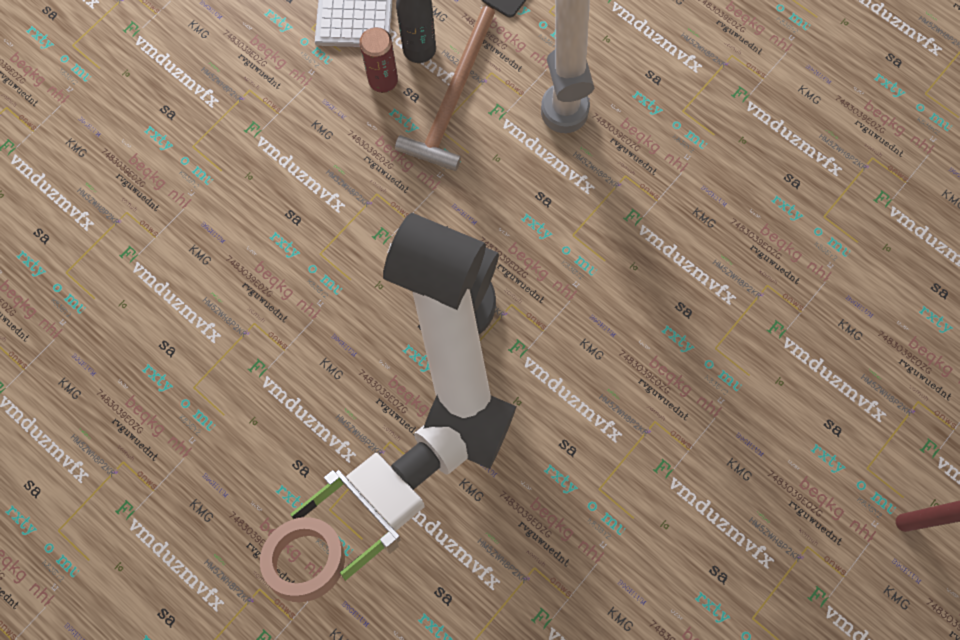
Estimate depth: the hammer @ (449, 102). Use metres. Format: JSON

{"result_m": 1.8}

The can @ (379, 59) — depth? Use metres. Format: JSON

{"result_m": 1.7}

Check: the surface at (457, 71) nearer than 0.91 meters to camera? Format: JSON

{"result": false}

